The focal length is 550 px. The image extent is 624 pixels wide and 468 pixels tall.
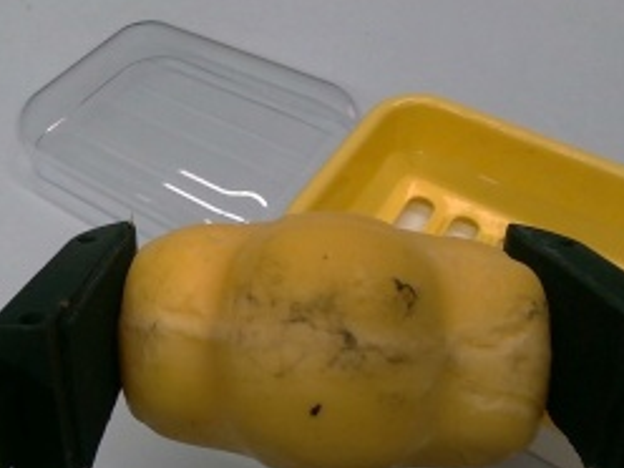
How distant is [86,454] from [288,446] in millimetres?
28

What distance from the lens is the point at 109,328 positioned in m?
0.077

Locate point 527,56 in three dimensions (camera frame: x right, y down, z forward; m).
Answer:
(0.105, -0.087, 0.277)

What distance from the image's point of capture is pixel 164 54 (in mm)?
277

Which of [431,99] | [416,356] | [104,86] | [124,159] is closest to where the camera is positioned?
[416,356]

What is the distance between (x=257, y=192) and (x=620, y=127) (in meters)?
0.160

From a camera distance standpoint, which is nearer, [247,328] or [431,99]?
[247,328]

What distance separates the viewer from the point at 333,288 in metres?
0.066

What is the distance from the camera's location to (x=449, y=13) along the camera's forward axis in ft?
0.978

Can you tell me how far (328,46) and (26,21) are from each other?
0.172 m

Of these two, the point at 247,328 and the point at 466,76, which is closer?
the point at 247,328

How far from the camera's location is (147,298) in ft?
0.250

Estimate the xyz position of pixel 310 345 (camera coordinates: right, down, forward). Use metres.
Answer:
(0.000, 0.013, 0.064)

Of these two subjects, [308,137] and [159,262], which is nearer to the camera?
[159,262]

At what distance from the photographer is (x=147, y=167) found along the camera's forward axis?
0.231 meters

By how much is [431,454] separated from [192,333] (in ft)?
0.119

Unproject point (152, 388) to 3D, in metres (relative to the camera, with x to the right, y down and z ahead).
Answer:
(-0.022, 0.021, 0.074)

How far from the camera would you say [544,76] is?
0.267 m

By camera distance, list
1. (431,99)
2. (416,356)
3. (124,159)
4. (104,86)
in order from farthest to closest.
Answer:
1. (104,86)
2. (124,159)
3. (431,99)
4. (416,356)

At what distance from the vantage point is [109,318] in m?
0.077

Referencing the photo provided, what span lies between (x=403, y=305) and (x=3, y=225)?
199 millimetres

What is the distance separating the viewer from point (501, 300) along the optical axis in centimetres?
7.8

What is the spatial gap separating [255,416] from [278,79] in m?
0.223
